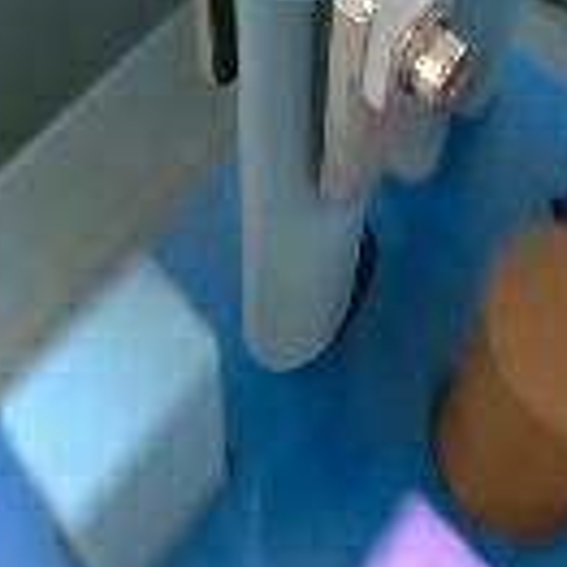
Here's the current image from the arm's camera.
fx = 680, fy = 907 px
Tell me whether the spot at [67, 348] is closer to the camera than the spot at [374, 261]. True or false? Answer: True.
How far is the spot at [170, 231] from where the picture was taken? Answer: 215 mm.
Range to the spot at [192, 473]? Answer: 160 mm.
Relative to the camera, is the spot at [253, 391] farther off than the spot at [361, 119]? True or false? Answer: True.
